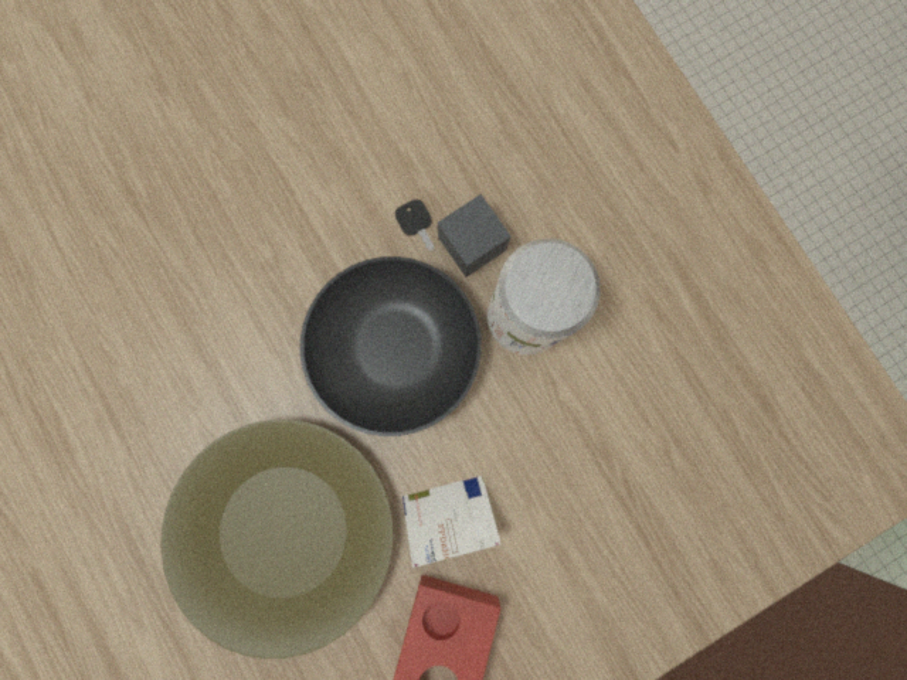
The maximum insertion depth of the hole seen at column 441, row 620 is 0.010 meters.
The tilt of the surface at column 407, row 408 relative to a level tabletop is 39°.
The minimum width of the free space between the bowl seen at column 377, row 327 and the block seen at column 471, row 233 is 0.014 meters.
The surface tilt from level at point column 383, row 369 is 0°.
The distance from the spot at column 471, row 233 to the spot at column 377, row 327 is 0.112 meters.
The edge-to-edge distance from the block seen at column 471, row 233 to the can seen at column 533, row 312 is 0.024 meters.
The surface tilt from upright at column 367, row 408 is 48°.
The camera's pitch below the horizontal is 83°.
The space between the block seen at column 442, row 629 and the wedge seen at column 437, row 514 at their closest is 0.017 meters.
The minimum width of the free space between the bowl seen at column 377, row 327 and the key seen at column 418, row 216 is 0.031 meters.
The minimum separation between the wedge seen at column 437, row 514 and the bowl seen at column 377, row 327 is 0.058 meters.
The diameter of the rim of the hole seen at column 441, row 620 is 0.028 meters.
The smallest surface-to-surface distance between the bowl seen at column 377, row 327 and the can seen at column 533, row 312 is 0.010 meters.
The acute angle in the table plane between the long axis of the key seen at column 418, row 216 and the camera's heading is 30°.
